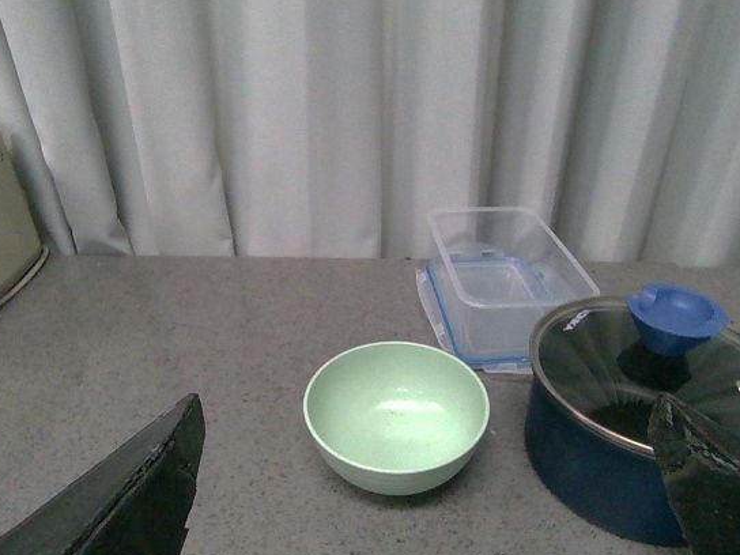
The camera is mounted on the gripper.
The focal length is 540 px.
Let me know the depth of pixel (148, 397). About 478 millimetres.
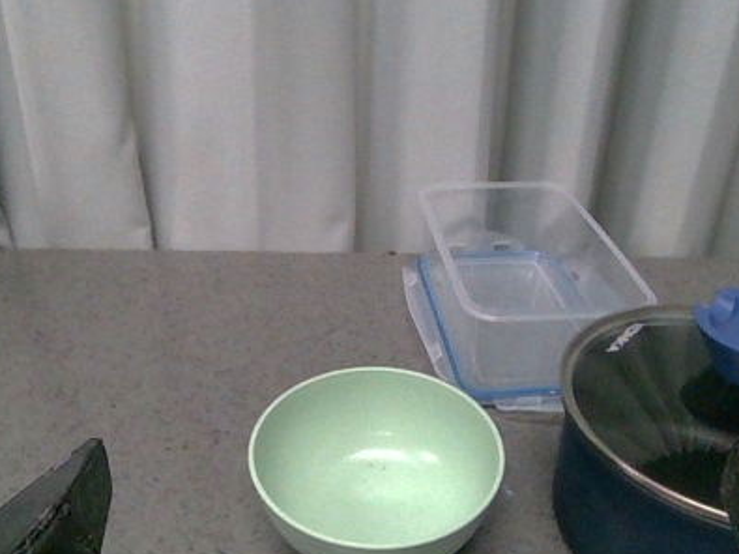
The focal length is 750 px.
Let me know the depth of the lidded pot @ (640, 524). About 348 millimetres.
